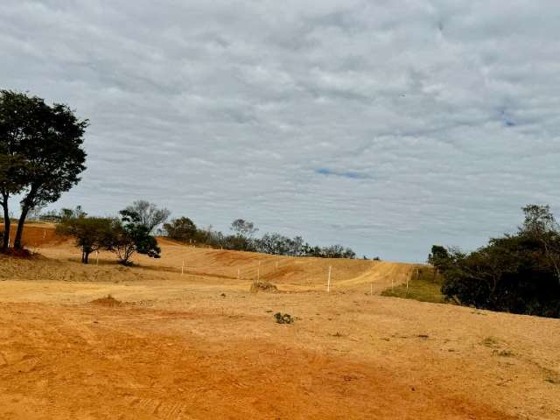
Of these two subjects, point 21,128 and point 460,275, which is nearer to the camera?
point 460,275

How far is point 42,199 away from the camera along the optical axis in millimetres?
31938

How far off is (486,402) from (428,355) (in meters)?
2.23

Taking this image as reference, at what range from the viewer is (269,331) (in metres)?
9.73

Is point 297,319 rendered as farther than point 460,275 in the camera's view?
No

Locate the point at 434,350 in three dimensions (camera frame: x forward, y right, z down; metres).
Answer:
(9.16, 3.15, 2.87)

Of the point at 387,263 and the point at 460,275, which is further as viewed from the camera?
the point at 387,263

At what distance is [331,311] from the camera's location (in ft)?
41.5

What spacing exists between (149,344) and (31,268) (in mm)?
21408

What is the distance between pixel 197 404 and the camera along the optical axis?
551cm

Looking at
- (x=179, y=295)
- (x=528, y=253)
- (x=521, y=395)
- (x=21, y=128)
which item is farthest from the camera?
(x=21, y=128)

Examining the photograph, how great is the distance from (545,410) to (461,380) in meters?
1.30

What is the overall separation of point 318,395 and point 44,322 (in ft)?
18.1

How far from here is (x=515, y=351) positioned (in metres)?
9.47

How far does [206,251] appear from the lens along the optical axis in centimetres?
6425

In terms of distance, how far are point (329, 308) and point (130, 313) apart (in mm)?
5563

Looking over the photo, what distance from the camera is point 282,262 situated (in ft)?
177

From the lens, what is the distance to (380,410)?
5.89 meters

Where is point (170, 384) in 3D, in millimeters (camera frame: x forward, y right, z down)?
(6066, -1486, 2362)

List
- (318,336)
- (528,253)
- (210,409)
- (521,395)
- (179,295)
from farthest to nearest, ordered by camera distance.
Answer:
(528,253) → (179,295) → (318,336) → (521,395) → (210,409)

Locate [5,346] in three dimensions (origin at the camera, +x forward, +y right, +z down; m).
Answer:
(6.75, -4.13, 2.06)

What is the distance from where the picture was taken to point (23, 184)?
93.0 feet

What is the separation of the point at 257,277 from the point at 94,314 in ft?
117
